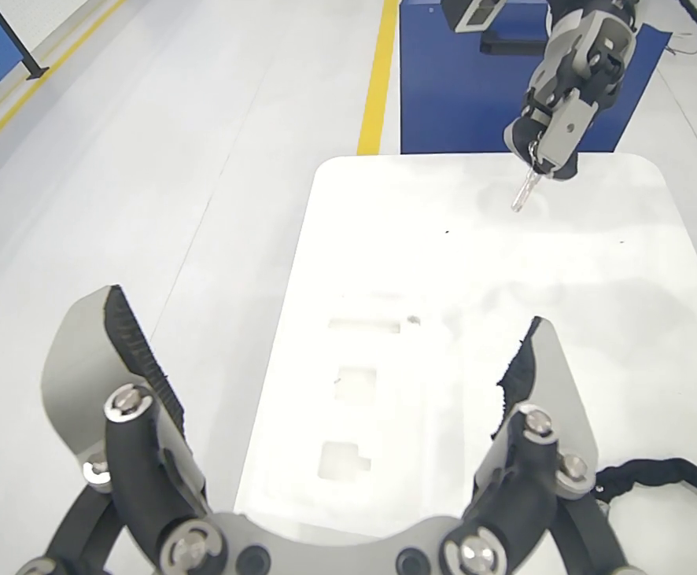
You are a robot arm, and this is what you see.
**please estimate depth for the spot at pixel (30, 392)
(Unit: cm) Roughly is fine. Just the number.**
121

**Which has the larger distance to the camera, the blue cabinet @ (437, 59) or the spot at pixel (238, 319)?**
spot at pixel (238, 319)

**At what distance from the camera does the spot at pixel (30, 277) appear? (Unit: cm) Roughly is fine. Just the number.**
151

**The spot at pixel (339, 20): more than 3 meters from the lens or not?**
Nope.

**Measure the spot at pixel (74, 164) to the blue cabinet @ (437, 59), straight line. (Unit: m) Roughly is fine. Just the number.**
2.06

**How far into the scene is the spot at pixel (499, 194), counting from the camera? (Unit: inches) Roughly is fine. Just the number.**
25

